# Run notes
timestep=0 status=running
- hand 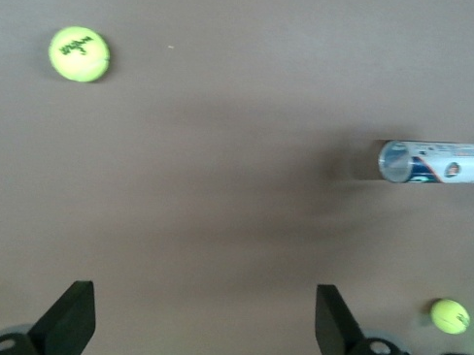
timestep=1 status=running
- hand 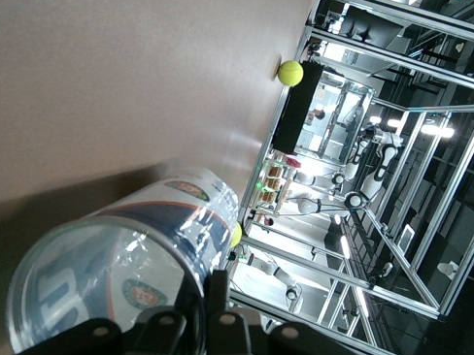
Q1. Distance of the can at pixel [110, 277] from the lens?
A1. 20 cm

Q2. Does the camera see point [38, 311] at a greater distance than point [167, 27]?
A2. No

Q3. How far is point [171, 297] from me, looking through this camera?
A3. 21 cm

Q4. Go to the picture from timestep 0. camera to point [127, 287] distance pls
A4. 62 cm

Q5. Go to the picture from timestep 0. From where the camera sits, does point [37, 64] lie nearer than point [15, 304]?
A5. Yes

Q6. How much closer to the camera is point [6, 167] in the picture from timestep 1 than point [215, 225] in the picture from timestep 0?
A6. 50 cm

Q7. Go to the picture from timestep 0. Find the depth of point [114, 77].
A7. 52 cm

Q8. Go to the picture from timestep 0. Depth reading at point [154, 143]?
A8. 56 cm

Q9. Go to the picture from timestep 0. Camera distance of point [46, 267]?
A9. 57 cm

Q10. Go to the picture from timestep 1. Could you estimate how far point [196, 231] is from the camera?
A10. 16 cm

